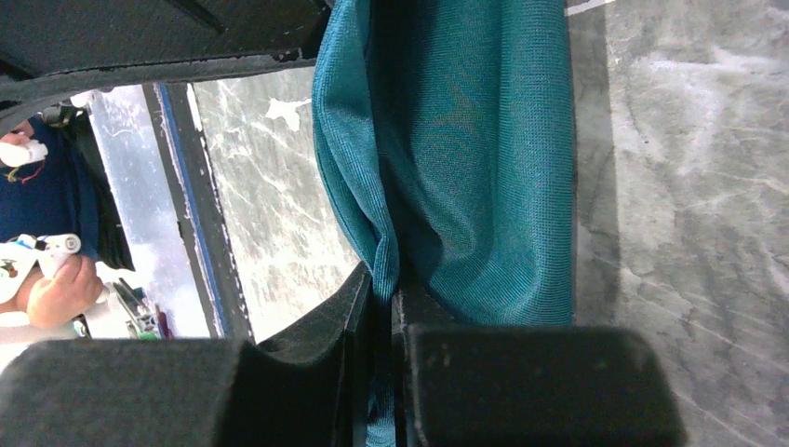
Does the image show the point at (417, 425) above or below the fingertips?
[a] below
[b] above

[a] below

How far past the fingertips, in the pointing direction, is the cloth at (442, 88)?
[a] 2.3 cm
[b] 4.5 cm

[a] 2.3 cm

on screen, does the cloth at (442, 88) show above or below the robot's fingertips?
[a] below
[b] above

[b] above

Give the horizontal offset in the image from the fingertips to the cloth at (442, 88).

right: 1.7 cm

